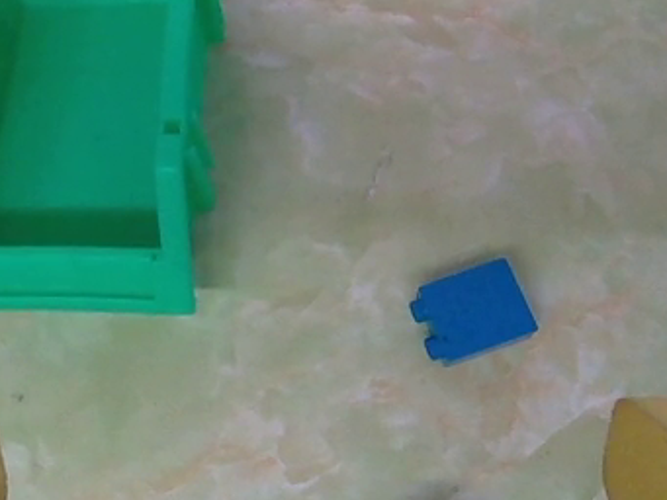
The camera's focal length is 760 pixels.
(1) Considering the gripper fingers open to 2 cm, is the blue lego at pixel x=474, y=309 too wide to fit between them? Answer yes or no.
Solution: yes
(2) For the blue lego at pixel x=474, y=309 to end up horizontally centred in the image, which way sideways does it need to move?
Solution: left
